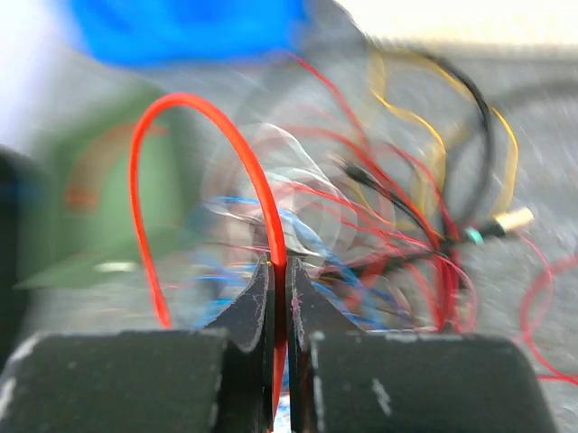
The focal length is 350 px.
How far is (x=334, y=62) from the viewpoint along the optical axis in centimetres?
39.5

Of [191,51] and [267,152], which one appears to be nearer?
[267,152]

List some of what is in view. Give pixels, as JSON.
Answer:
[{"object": "red cable", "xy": [198, 102]}]

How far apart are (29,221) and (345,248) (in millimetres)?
419

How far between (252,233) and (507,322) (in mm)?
233

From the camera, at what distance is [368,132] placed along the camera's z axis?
0.357 meters

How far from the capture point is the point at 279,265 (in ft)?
0.428

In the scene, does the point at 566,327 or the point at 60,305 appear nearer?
the point at 566,327

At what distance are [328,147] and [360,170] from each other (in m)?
0.053

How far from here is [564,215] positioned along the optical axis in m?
0.277

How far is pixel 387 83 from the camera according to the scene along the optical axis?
36.4 centimetres

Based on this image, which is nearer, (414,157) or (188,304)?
(414,157)

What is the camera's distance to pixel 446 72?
343mm

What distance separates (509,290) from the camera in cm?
27.6

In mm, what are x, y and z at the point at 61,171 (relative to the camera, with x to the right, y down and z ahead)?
(-299, -60, 464)

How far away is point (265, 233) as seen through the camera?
0.356m

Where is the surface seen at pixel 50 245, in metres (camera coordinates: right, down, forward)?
(-0.277, 0.033, 0.408)

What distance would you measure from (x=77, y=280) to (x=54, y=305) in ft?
0.281
